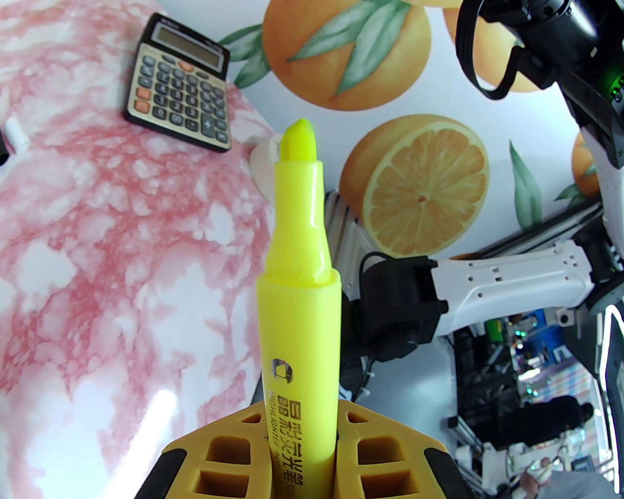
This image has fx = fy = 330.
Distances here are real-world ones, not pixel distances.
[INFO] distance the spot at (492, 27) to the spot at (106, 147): 55.2 centimeters
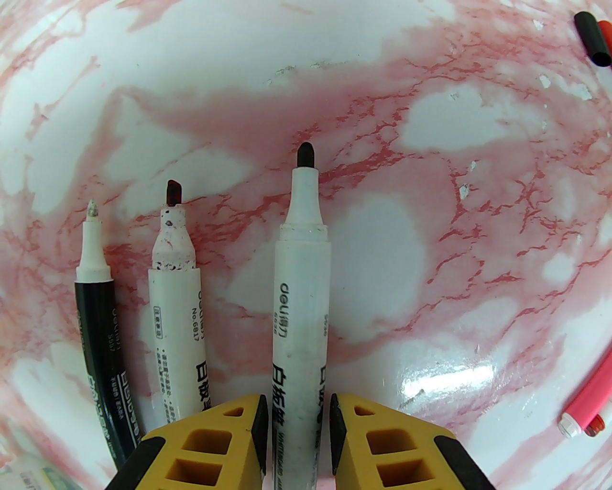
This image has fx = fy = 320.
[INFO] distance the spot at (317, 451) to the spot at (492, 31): 16.7 centimeters
